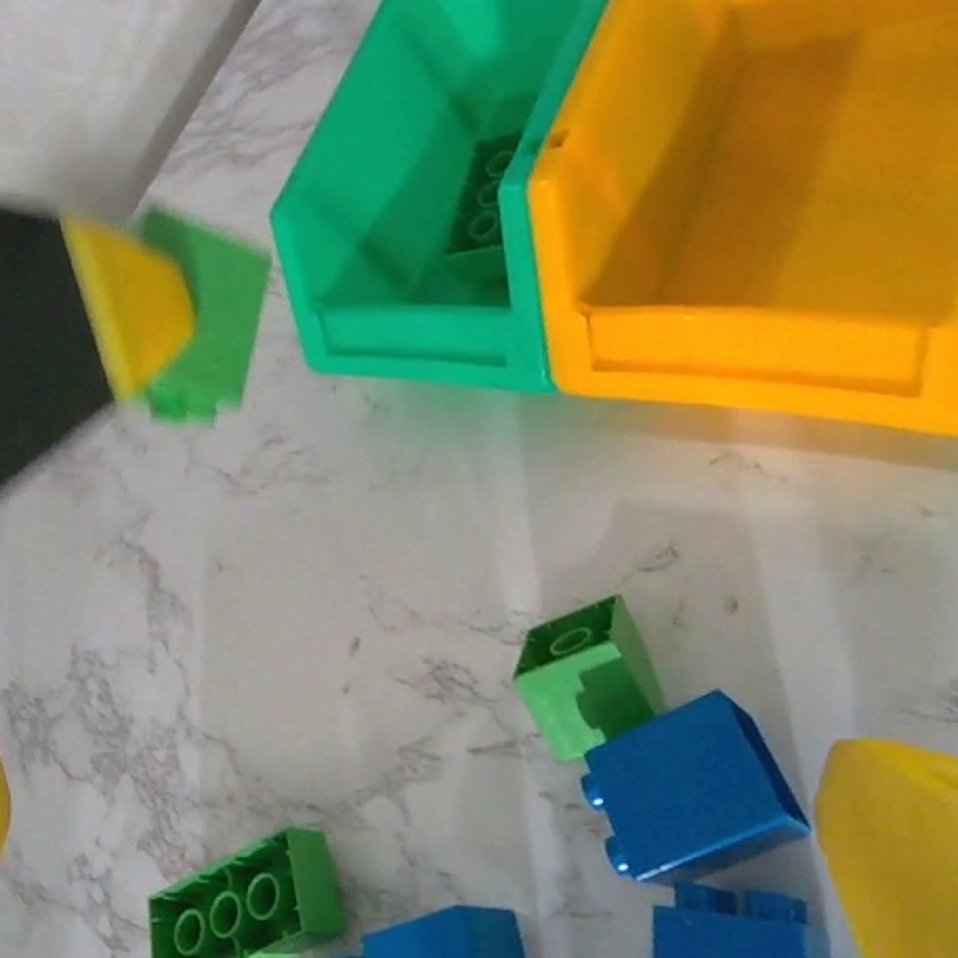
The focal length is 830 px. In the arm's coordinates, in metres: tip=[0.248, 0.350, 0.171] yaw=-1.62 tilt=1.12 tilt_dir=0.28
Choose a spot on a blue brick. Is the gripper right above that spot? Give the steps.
Blue brick: pixel (690, 788)
Going straight down, the gripper lands at: (742, 895)
Offset right in the image ≈ -0.005 m
Offset up in the image ≈ 0.022 m
Image right, in the arm's axes = (cos(yaw), sin(yaw)) = (cos(-1.62), sin(-1.62)) = (-0.049, -0.999)
Image up, in the arm's axes = (-sin(yaw), cos(yaw)) = (0.999, -0.049)
Move = offset right × image right + offset up × image up = -0.005 × (-0.049, -0.999) + 0.022 × (0.999, -0.049) = (0.022, 0.004) m
New position = tip + move = (0.248, 0.350) + (0.022, 0.004) = (0.270, 0.354) m
Length of the move = √(0.022² + 0.004²) = 0.022 m
Lined up (within 0.02 m)? 0.022 ≥ 0.02, so no
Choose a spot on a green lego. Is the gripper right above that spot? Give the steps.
Green lego: pixel (587, 683)
Going straight down, the gripper lands at: (742, 895)
Offset right in the image ≈ -0.030 m
Offset up in the image ≈ 0.053 m
Image right, in the arm's axes = (cos(yaw), sin(yaw)) = (cos(-1.62), sin(-1.62)) = (-0.049, -0.999)
Image up, in the arm's axes = (-sin(yaw), cos(yaw)) = (0.999, -0.049)
Move = offset right × image right + offset up × image up = -0.030 × (-0.049, -0.999) + 0.053 × (0.999, -0.049) = (0.054, 0.027) m
New position = tip + move = (0.248, 0.350) + (0.054, 0.027) = (0.302, 0.377) m
Length of the move = √(0.054² + 0.027²) = 0.060 m
Lined up (within 0.02 m)? 0.060 ≥ 0.02, so no
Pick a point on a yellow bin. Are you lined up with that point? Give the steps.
Yellow bin: pixel (778, 185)
Going straight down, the gripper lands at: (742, 895)
Offset right in the image ≈ 0.055 m
Offset up in the image ≈ 0.219 m
Image right, in the arm's axes = (cos(yaw), sin(yaw)) = (cos(-1.62), sin(-1.62)) = (-0.049, -0.999)
Image up, in the arm's axes = (-sin(yaw), cos(yaw)) = (0.999, -0.049)
Move = offset right × image right + offset up × image up = 0.055 × (-0.049, -0.999) + 0.219 × (0.999, -0.049) = (0.216, -0.066) m
New position = tip + move = (0.248, 0.350) + (0.216, -0.066) = (0.464, 0.284) m
Length of the move = √(0.216² + (-0.066)²) = 0.226 m
Lined up (within 0.02 m)? 0.226 ≥ 0.02, so no
